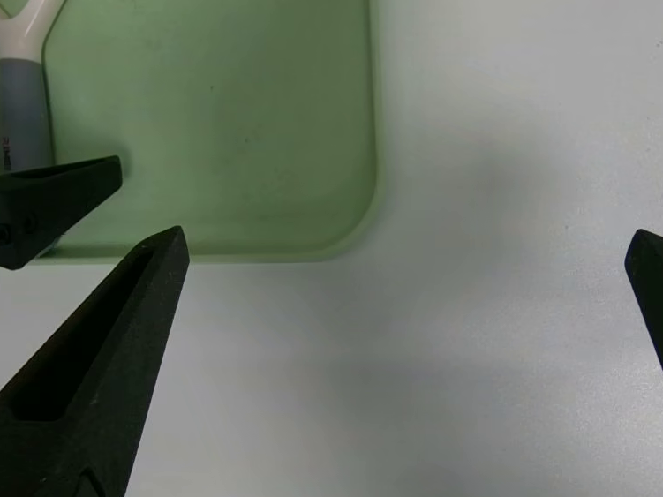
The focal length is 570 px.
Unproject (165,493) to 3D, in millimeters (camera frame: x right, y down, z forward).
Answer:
(-81, 119, 277)

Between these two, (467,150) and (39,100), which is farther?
(39,100)

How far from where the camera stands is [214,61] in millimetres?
243

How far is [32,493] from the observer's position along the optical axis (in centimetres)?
6.3

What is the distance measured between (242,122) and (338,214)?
56 mm

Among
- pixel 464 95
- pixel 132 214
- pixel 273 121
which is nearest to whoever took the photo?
pixel 464 95

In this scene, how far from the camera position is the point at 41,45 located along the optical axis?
263mm

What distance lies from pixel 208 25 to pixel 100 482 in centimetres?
20.6

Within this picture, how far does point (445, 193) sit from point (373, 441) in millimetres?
110

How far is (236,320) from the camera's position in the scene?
255 millimetres

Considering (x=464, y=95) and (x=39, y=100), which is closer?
(x=464, y=95)

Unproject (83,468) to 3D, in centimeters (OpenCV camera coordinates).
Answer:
(-3.2, 2.8, 7.3)

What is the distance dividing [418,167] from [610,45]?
8.0 centimetres

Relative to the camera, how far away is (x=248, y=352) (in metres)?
0.26

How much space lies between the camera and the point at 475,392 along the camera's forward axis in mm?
228

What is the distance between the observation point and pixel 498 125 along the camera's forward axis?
0.21m

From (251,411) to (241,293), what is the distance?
5.5 cm

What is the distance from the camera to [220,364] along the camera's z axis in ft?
0.85

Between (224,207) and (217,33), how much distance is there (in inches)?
2.81

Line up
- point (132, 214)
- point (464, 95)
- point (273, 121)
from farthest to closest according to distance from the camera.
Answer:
point (132, 214), point (273, 121), point (464, 95)

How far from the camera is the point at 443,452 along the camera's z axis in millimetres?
235

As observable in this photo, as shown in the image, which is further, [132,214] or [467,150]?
[132,214]

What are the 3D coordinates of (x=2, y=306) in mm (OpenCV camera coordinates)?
(-164, 29, 291)
